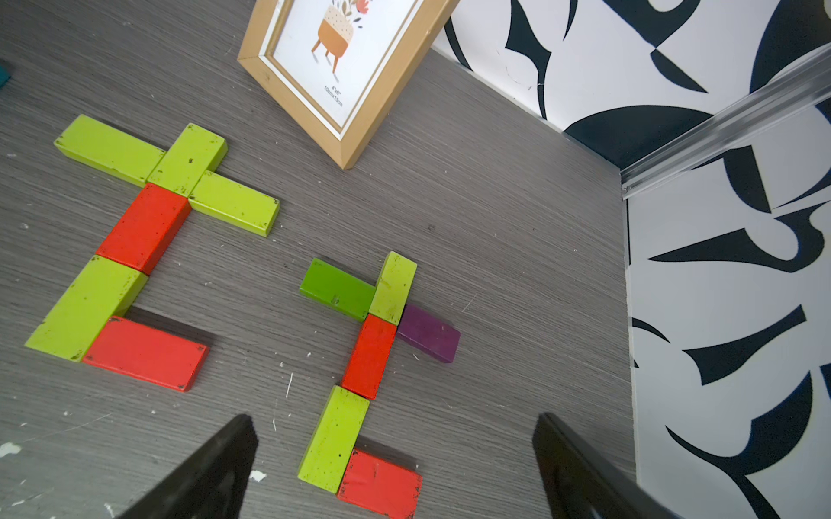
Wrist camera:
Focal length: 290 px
the lime green rectangular block @ (x=327, y=455) vertical offset from gripper line, tool frame - Down 5 inches
end effector to the purple block @ (x=428, y=334) axial - 6 inches
tool tip to the red block @ (x=134, y=350) - 8 inches
the lime green rectangular block @ (x=327, y=455) left or right of hand - Left
